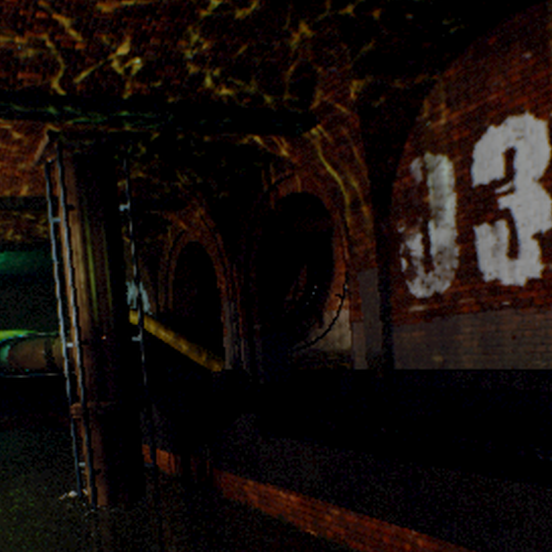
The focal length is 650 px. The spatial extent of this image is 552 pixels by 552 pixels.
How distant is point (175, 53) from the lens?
789 centimetres

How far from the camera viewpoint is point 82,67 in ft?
25.3

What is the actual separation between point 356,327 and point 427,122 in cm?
318

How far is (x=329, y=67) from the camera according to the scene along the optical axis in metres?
8.78

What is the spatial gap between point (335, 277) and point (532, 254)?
45.3 ft

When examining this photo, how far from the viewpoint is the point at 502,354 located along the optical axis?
8.36 meters

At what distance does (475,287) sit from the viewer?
8752 mm

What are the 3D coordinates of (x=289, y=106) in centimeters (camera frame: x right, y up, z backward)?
(12, 219, -951)

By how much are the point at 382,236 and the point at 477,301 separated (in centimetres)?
201

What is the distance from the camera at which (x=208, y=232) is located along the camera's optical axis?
1450cm

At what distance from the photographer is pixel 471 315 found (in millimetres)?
8800

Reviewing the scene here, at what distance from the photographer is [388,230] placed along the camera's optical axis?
33.6 ft

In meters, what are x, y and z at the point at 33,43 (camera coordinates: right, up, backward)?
(-2.59, 2.36, -7.17)

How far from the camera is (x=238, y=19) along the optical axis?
756 cm

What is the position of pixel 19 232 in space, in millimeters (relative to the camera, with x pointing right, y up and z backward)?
(-6590, 1014, -16448)

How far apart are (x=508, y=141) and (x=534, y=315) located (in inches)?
82.1
